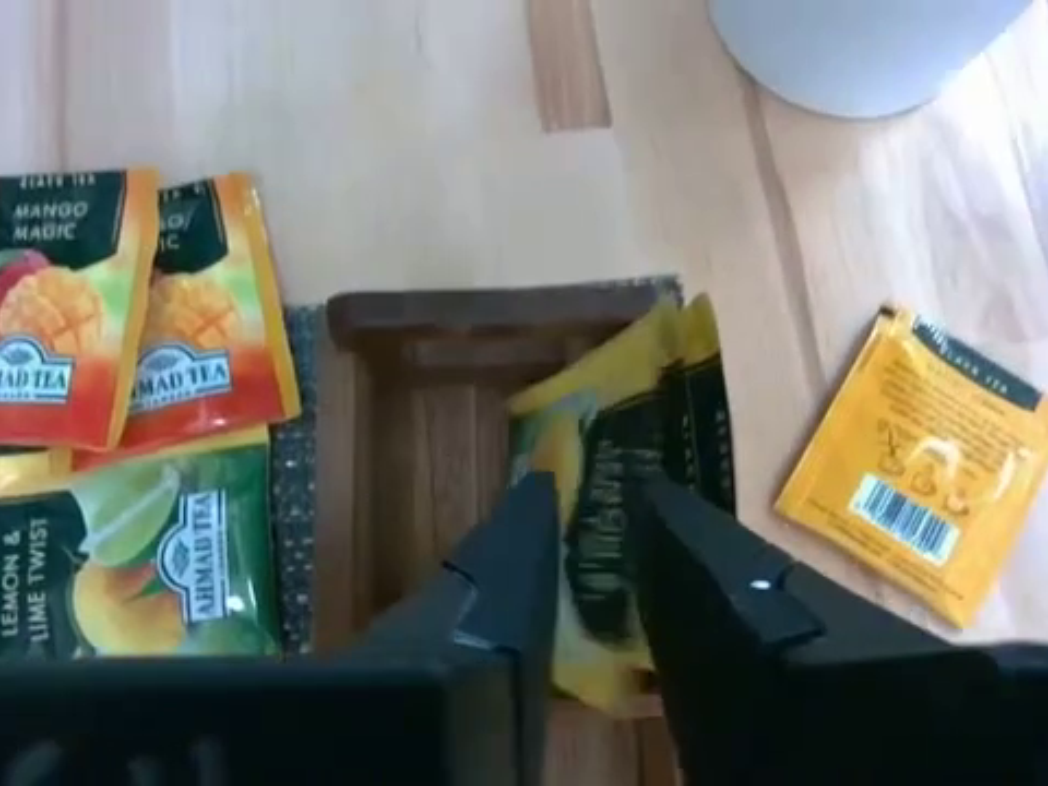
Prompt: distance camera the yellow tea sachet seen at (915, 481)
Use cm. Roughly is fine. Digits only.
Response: 20

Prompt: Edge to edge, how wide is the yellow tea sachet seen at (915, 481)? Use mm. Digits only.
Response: 64

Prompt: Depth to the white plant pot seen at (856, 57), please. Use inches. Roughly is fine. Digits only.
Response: 8

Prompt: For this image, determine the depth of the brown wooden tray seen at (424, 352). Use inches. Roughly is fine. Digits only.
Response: 8

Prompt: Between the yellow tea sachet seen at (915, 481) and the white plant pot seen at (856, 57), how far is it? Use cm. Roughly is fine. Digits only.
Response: 12

